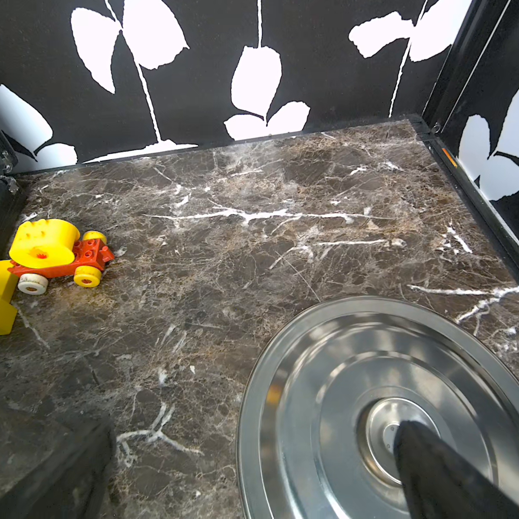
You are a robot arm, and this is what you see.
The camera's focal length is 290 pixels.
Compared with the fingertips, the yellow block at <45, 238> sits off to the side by 219 mm left.
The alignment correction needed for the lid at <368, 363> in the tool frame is 108 mm right and 108 mm down.
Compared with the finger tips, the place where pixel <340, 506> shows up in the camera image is lower.
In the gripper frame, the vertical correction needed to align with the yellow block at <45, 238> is 24 mm down.
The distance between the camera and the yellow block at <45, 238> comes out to 306 mm.
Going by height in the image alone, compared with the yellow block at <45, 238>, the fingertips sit lower.
